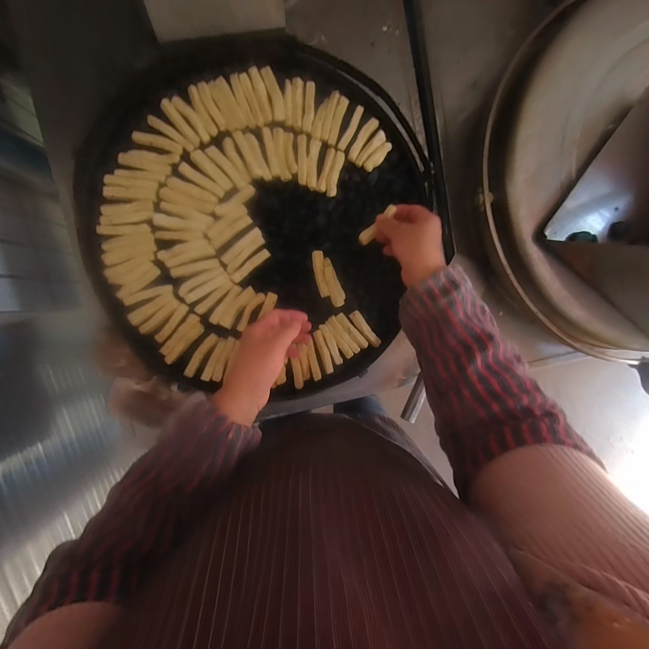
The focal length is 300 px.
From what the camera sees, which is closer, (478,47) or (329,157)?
(329,157)

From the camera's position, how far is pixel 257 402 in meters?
0.347

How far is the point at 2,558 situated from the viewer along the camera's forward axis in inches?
20.19

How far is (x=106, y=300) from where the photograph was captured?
461 millimetres

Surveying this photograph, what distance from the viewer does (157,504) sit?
0.905 feet

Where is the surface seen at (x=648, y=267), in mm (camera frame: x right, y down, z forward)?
(416, -74, 388)

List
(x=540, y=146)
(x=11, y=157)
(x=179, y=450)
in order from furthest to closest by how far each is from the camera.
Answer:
(x=11, y=157), (x=540, y=146), (x=179, y=450)

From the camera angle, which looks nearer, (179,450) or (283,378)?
(179,450)

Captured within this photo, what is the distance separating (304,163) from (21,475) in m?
0.832

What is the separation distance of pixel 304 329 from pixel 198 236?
0.781ft

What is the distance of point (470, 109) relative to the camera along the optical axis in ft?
1.830

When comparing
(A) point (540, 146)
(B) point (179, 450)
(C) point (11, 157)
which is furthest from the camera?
(C) point (11, 157)

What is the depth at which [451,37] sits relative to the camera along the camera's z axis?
566mm

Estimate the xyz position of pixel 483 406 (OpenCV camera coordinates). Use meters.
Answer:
(0.162, 0.083, 0.307)

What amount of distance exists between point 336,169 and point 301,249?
0.139 meters

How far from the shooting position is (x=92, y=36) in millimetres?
496

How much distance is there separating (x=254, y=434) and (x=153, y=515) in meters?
0.111

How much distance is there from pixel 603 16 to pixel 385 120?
1.082ft

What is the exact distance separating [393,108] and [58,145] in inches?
21.92

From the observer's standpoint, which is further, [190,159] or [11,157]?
[11,157]

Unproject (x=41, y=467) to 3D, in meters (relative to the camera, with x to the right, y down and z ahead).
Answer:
(-0.617, 0.312, 0.657)

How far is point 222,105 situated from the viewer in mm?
476

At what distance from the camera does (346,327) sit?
513 millimetres
